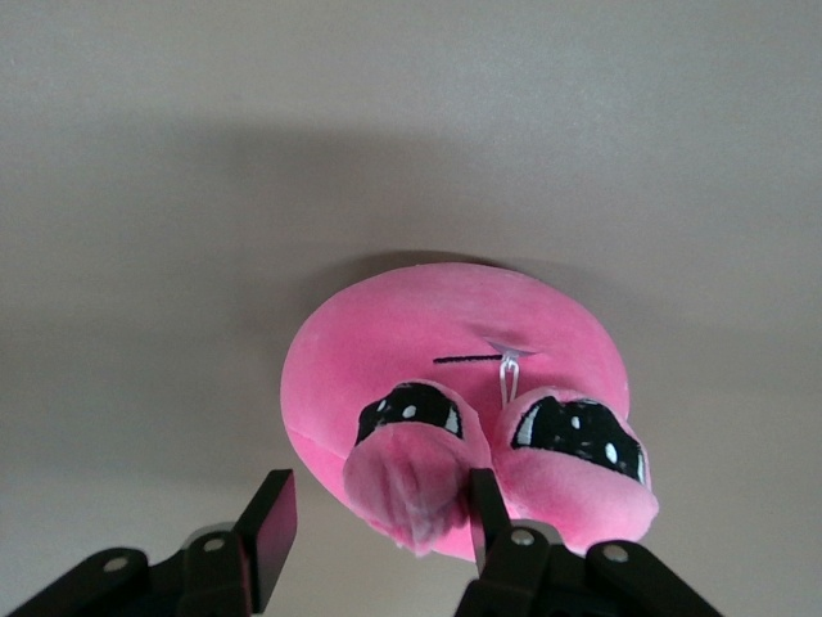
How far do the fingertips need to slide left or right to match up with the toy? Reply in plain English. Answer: Probably 11 millimetres to the right.
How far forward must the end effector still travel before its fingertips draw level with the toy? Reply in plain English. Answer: 20 millimetres along the approach axis.
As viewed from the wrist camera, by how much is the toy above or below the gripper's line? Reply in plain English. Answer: That's 23 millimetres up, gripper frame.
